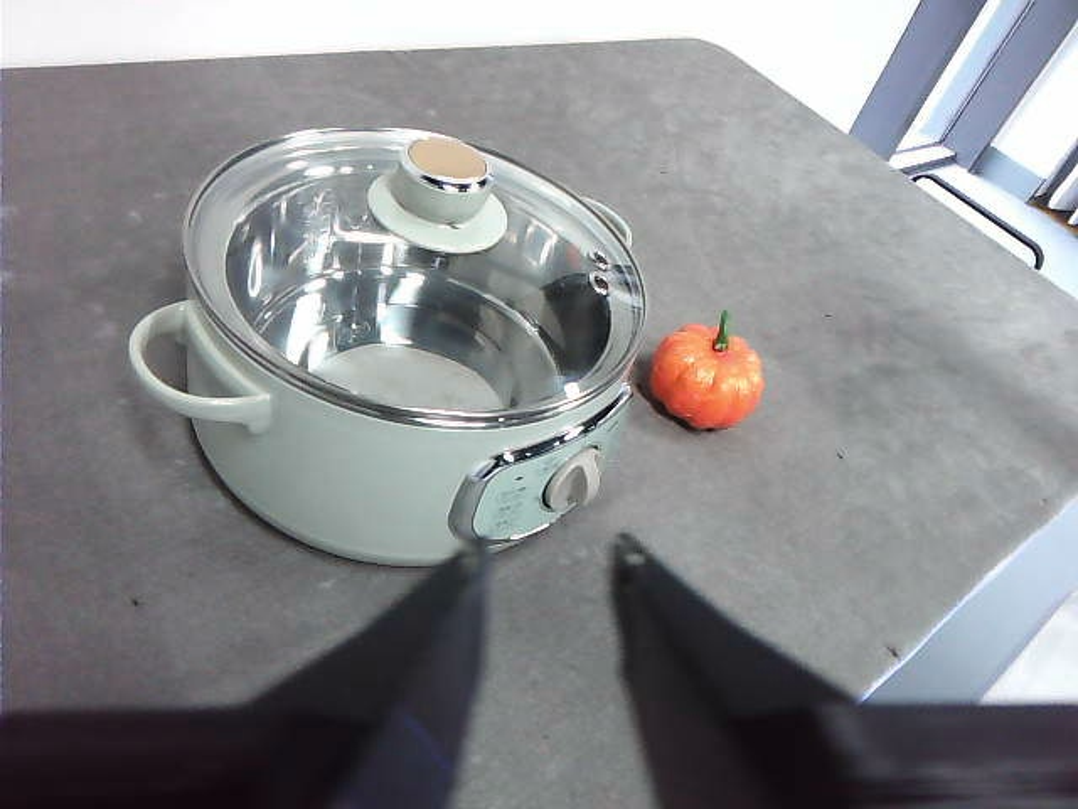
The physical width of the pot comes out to 21.8 cm.
